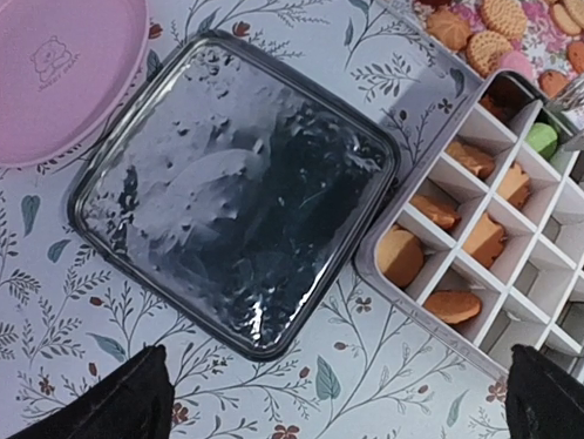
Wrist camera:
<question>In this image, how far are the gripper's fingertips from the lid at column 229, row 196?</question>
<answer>Around 19.2 centimeters to the lid at column 229, row 196.</answer>
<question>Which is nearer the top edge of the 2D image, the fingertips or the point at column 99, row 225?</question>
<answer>The point at column 99, row 225 is closer to the top edge than the fingertips.</answer>
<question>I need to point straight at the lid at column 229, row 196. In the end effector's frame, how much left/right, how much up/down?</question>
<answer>Go 7.5 centimeters to the left and 4.3 centimeters down.</answer>
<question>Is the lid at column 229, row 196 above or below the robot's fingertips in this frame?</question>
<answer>The lid at column 229, row 196 appears above the robot's fingertips in the frame.</answer>
